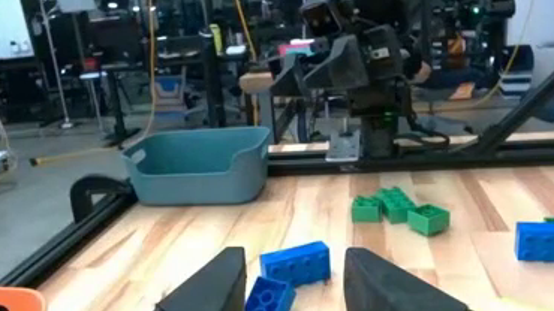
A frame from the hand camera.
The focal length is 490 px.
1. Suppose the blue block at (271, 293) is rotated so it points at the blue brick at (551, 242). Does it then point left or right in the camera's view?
right
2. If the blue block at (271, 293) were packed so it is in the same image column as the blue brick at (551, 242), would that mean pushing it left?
no
